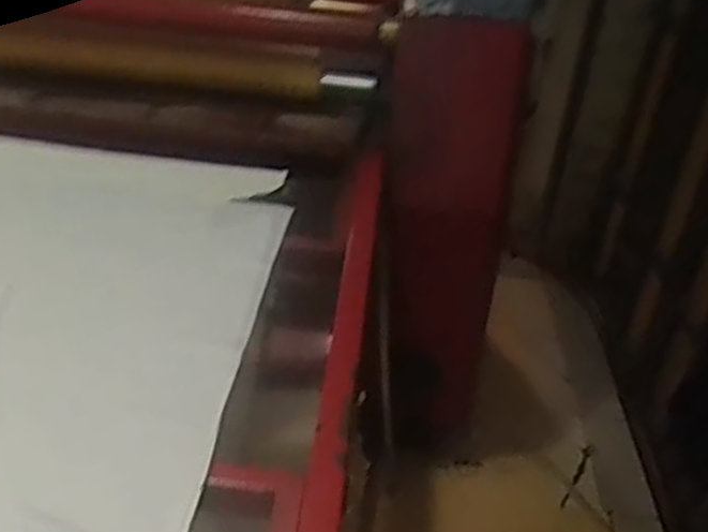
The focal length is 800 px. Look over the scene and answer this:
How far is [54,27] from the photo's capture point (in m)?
1.804

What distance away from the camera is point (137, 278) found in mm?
1122

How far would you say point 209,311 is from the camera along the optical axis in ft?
3.513

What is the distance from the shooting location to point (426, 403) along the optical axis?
2129 mm

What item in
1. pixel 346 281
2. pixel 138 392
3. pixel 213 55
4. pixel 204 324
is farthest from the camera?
pixel 213 55

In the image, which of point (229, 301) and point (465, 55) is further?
point (465, 55)

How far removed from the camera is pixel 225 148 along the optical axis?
172.4cm

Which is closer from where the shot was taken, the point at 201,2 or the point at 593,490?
the point at 201,2

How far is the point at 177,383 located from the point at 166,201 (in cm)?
45.3

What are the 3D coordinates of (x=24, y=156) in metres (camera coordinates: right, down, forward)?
(-0.544, -0.181, 1.317)

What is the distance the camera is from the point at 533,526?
1849mm

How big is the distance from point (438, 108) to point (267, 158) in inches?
14.71

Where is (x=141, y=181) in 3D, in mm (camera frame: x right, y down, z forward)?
(-354, -140, 1335)

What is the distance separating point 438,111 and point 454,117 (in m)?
0.040

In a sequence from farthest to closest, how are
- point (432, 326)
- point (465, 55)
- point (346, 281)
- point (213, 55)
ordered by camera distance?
point (432, 326)
point (213, 55)
point (465, 55)
point (346, 281)

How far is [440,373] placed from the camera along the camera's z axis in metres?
2.103

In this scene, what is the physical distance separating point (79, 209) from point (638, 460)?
160.3 centimetres

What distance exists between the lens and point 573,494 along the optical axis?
203.9cm

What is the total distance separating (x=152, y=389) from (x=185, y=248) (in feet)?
1.043

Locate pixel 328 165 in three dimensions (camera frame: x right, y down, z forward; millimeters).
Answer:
(-52, -204, 1629)

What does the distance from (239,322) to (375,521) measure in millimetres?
857

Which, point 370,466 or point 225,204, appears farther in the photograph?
point 370,466

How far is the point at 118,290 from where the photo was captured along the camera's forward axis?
1.097 meters
